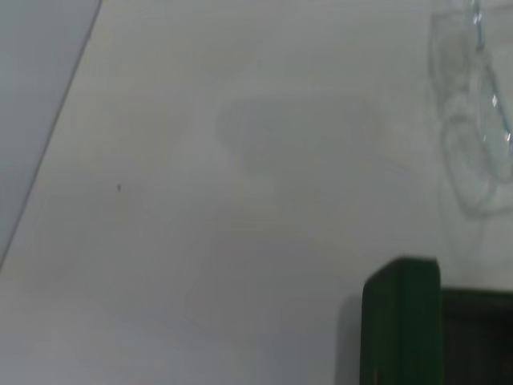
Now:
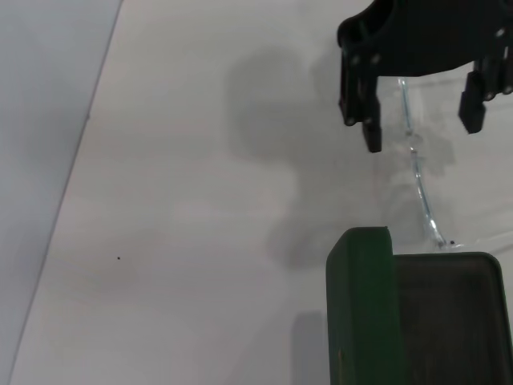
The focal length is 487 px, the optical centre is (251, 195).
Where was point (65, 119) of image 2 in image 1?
[64, 26]
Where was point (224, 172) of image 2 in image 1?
[247, 96]
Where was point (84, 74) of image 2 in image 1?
out of view
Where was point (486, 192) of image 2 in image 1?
out of view
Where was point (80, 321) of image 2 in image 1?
[70, 257]
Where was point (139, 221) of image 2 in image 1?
[145, 149]
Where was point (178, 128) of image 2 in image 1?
[195, 47]
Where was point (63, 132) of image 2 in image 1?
[61, 42]
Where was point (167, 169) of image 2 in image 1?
[181, 92]
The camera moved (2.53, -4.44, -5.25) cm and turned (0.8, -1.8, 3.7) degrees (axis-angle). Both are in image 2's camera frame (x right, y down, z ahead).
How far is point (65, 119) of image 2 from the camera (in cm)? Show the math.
Match in image 1: (64, 26)
Lens distortion: small
Corrected for the turn = (64, 26) rotated by (-0.8, 1.8, -3.7) degrees = (72, 47)
Shift in y = 47 - 119 = -72 px
Pixels from centre = 47 - 195 = -148 px
Depth = (focal length * move down - pixels from centre * move ahead) / shift = (487 * (-4.44) - (-148) * (-5.25)) / (-72) = (-2162.28 - 777) / (-72) = -2939.28 / (-72) = 40.8 cm
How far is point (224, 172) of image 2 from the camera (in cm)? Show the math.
Match in image 1: (247, 96)
Lens distortion: small
Corrected for the turn = (247, 96) rotated by (-0.8, 1.8, -3.7) degrees = (256, 103)
Shift in y = 103 - 172 = -69 px
Pixels from centre = 103 - 195 = -92 px
Depth = (focal length * move down - pixels from centre * move ahead) / shift = (487 * (-4.44) - (-92) * (-5.25)) / (-69) = (-2162.28 - 483) / (-69) = -2645.28 / (-69) = 38.3 cm
